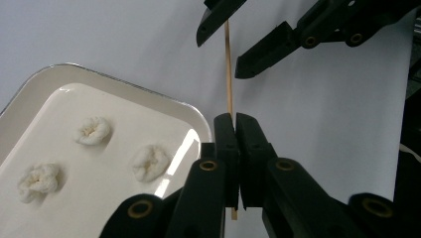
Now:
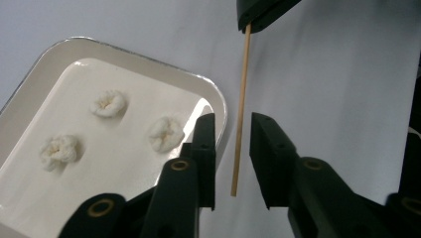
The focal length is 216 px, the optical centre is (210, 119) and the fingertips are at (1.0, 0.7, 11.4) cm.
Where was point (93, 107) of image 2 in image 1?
[77, 135]
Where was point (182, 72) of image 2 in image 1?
[167, 100]
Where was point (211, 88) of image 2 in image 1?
[197, 116]
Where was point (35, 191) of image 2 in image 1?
[10, 225]
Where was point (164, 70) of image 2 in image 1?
[150, 97]
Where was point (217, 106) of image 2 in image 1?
[203, 134]
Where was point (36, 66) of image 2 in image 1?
[19, 93]
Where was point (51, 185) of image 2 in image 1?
[28, 218]
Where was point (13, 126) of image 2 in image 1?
out of view
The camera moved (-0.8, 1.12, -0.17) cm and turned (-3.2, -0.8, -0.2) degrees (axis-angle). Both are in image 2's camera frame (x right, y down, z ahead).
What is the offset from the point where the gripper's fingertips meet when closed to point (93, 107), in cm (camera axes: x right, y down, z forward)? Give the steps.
Match in image 1: (77, 135)
Lens distortion: small
Without the rotation = (77, 135) rotated by (3.2, 0.8, 0.2) degrees = (81, 122)
Disparity in y = 122 - 107 = 15 px
Pixels from centre = 122 - 119 = 3 px
Depth = (focal length * move down - pixels from centre * move ahead) / disparity = (216 * 1.12 - 3 * (-0.17)) / 15 = (241.92 - (-0.51)) / 15 = 242.43 / 15 = 16.2 cm
Right of the camera = (x - centre x) * depth / focal length = (93 - 210) * 16.2 / 216 = -8.8 cm
Down from the camera = (y - centre y) * depth / focal length = (107 - 119) * 16.2 / 216 = -0.9 cm
From the fingertips = (right, down, depth) - fingertips = (-8.8, -0.9, 16.2) - (1.0, 0.7, 11.4) = (-9.8, -1.6, 4.8) cm
If I closed now, would that point be between the fingertips? no
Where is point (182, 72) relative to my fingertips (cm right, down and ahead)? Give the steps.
Match in image 1: (167, 100)
Lens distortion: small
Without the rotation = (167, 100) rotated by (3.2, 0.8, 0.2) degrees = (170, 88)
Disparity in y = 88 - 72 = 16 px
Pixels from centre = 88 - 119 = -31 px
Depth = (focal length * move down - pixels from centre * move ahead) / disparity = (216 * 1.12 - (-31) * (-0.17)) / 16 = (241.92 - 5.27) / 16 = 236.65 / 16 = 14.8 cm
Right of the camera = (x - centre x) * depth / focal length = (182 - 210) * 14.8 / 216 = -1.9 cm
Down from the camera = (y - centre y) * depth / focal length = (72 - 119) * 14.8 / 216 = -3.2 cm
From the fingertips = (right, down, depth) - fingertips = (-1.9, -3.2, 14.8) - (1.0, 0.7, 11.4) = (-2.9, -3.9, 3.4) cm
If I closed now, would that point be between the fingertips? no
